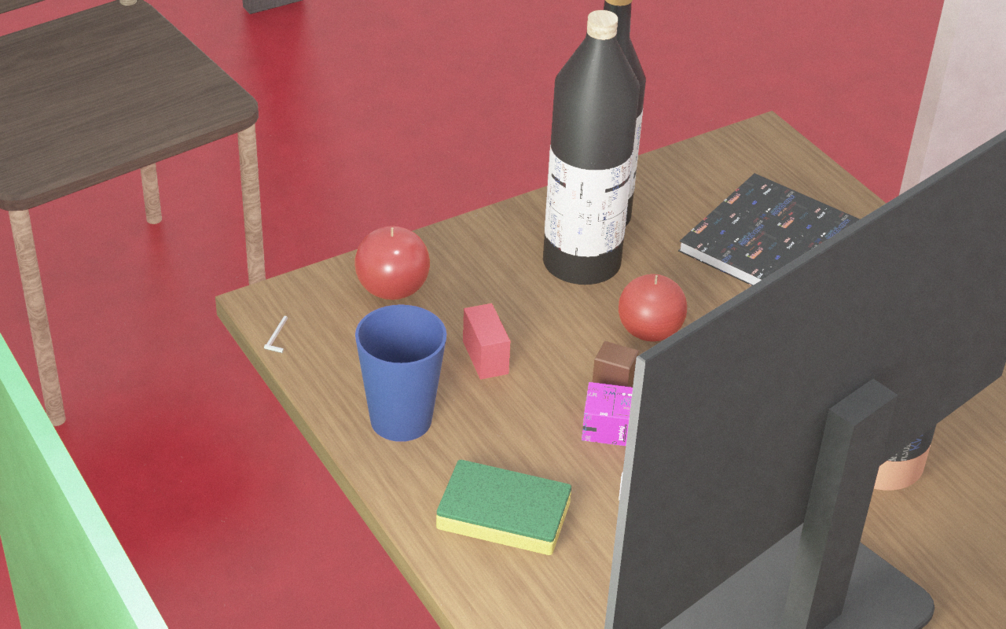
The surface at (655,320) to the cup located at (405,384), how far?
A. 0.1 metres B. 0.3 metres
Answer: B.
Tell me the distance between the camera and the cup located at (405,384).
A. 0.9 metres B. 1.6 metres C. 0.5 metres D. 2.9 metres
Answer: B.
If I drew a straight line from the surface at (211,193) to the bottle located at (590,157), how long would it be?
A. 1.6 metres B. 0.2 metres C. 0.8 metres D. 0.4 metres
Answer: A.
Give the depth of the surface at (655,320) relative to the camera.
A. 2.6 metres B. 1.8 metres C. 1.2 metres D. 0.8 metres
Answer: B.
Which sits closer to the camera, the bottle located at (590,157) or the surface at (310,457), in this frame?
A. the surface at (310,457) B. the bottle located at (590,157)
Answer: B.
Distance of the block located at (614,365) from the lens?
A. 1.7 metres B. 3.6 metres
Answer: A.
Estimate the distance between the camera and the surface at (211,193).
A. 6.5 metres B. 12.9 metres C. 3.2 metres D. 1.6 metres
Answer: C.
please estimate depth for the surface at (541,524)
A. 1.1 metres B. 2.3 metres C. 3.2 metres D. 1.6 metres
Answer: D.
